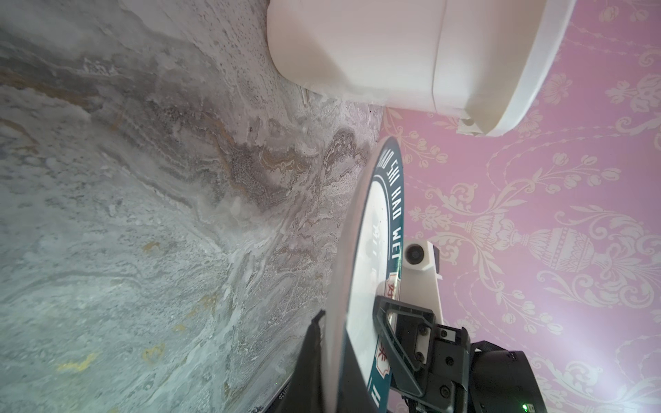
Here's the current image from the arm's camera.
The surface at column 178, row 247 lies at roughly 15.9 cm from the camera.
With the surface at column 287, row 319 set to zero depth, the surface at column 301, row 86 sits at -10.0 cm.
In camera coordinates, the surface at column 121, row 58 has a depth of 11.2 cm.
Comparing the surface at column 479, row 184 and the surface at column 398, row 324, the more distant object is the surface at column 479, row 184.
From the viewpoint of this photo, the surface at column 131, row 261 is 13.5 cm away.
